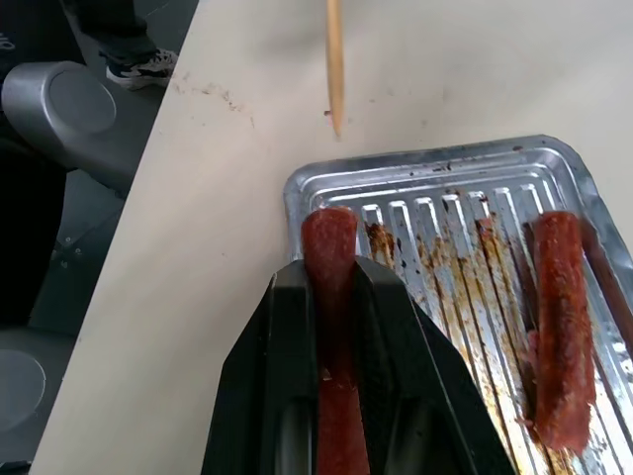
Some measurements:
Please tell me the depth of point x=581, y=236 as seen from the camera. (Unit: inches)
Approximately 7.0 in.
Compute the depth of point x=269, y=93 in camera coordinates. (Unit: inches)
Roughly 8.3 in.
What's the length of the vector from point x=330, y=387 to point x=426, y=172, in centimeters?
Roughly 13.3 cm in a straight line.
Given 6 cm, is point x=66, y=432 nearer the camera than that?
no
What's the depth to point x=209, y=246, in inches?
Roughly 7.1 in from the viewpoint.
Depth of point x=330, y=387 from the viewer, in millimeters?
Somewhere near 86 mm.
